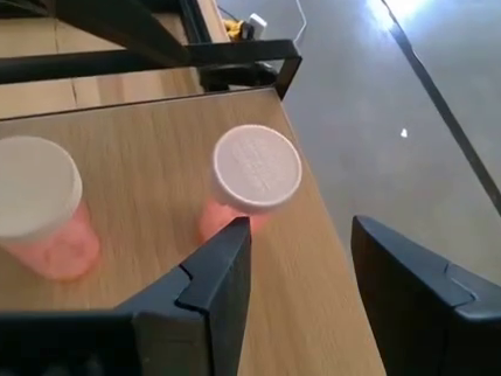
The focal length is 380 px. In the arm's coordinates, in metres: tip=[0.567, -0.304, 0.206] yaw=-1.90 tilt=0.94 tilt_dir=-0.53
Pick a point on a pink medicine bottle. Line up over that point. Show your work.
Pink medicine bottle: pixel (15, 185)
Going straight down, the gripper lands at: (265, 275)
Gap right in the image ≈ -0.075 m
Gap up in the image ≈ 0.000 m
Image right, in the arm's axes = (cos(yaw), sin(yaw)) = (cos(-1.90), sin(-1.90)) = (-0.323, -0.946)
Image up, in the arm's axes = (-sin(yaw), cos(yaw)) = (0.946, -0.323)
Move = gap right × image right + gap up × image up = -0.075 × (-0.323, -0.946) + 0.000 × (0.946, -0.323) = (0.024, 0.071) m
New position = tip + move = (0.567, -0.304) + (0.024, 0.071) = (0.591, -0.233) m
Length of the move = √(0.024² + 0.071²) = 0.075 m
Already lined up (within 0.02 m)? 0.075 ≥ 0.02, so no
